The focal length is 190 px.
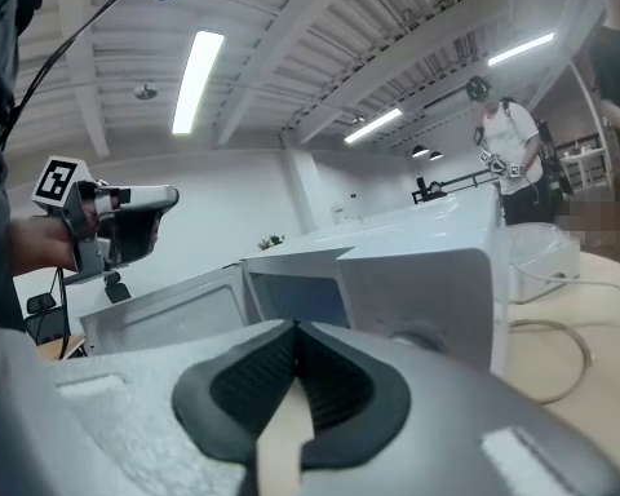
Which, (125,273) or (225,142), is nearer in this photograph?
(125,273)

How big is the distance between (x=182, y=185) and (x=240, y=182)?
34.89 inches

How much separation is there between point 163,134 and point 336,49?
8.468 feet

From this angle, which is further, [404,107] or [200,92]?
[404,107]

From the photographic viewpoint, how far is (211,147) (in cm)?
251.1

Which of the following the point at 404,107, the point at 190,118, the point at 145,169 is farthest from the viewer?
the point at 404,107

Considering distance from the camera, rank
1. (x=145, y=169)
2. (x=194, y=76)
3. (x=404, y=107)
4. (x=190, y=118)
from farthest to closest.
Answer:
(x=404, y=107) > (x=145, y=169) > (x=190, y=118) > (x=194, y=76)

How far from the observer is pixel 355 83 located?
2200 millimetres

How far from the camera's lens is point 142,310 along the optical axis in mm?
279

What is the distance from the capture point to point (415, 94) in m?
2.984

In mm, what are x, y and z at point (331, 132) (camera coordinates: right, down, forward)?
(506, -2565, 3905)

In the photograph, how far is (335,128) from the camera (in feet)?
12.321

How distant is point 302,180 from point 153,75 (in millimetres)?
2670

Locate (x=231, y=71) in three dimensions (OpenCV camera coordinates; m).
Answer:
(-0.850, -1.953, 1.565)

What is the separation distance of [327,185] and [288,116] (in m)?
1.583

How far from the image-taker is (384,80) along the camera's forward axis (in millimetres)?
1998

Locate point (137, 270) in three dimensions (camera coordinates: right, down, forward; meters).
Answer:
(-2.097, 0.324, 1.893)

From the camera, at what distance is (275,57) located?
51.15 inches

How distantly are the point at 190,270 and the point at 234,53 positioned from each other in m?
2.619

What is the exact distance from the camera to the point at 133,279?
185.4 cm

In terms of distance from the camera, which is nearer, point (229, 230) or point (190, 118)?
point (190, 118)

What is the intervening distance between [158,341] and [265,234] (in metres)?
2.829

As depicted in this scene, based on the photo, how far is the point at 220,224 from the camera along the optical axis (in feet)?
8.542
